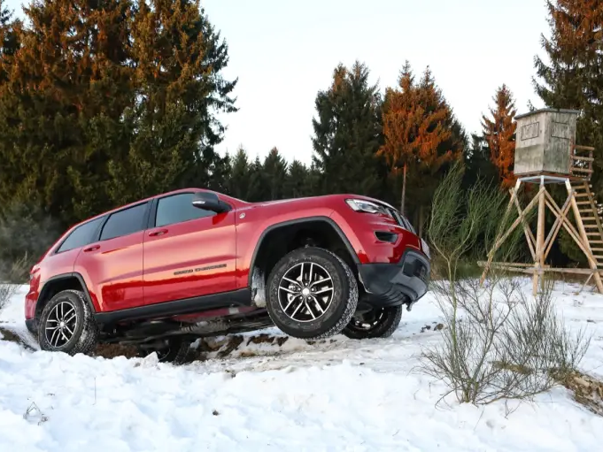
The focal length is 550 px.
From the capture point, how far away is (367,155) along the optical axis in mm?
29294

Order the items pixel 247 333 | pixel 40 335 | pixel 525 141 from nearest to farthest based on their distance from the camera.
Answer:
pixel 40 335 < pixel 247 333 < pixel 525 141

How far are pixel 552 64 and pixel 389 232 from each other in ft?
70.8

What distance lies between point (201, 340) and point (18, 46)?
22896mm

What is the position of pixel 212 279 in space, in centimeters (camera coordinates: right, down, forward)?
(-87, 53, 533)

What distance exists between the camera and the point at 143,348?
297 inches

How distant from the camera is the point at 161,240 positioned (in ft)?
18.9

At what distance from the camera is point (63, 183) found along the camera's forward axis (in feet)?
63.1

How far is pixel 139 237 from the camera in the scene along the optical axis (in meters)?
6.02

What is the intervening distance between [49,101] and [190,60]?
18.4ft

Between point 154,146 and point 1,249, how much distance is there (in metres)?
6.23

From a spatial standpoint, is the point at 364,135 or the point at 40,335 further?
the point at 364,135

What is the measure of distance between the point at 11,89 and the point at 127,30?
541 centimetres

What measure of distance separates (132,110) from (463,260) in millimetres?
15828

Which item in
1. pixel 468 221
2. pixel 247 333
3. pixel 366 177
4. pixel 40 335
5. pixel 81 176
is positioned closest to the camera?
pixel 468 221

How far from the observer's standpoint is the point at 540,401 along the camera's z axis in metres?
4.12

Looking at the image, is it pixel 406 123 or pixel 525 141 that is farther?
pixel 406 123

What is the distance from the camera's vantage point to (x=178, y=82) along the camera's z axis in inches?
783

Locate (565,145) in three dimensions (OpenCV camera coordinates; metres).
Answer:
(7.34, -2.24, 15.40)

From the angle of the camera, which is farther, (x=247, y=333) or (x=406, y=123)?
(x=406, y=123)

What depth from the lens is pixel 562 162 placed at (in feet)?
50.5

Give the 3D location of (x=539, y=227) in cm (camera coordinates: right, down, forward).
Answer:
(656, 5, 1524)

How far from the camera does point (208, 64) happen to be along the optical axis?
82.3ft
